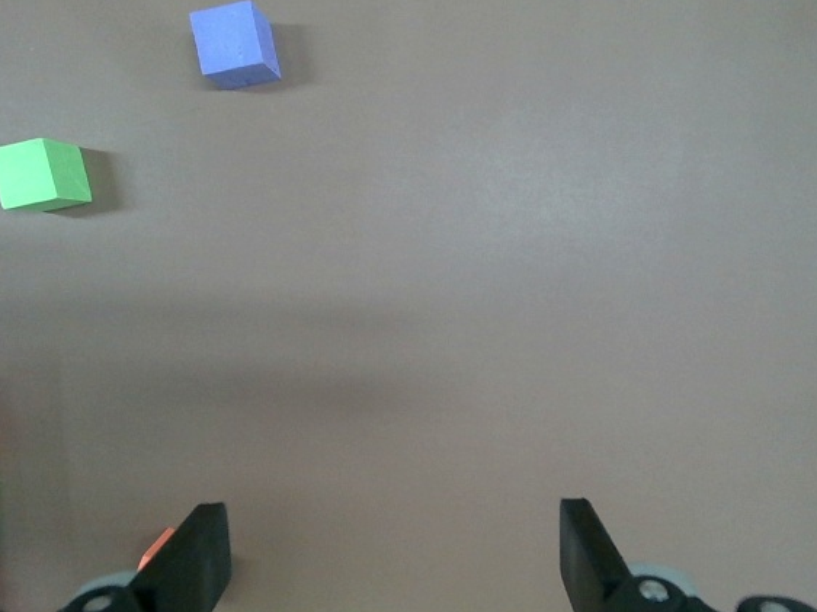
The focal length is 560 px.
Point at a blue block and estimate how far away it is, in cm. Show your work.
Location: (234, 39)
Edge pixels: (198, 53), (272, 37)
Size in the image = √((272 − 198)² + (53 − 37)²) = 76 px
Physical size ≈ 7.5 cm
Depth = focal length × physical size / size in the image = 560 × 7.5 / 76 = 55.3 cm
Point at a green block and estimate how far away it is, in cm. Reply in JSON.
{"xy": [41, 176], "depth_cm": 55.2}
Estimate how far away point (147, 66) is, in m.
0.600
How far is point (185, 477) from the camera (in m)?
0.654
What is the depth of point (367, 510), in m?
0.654
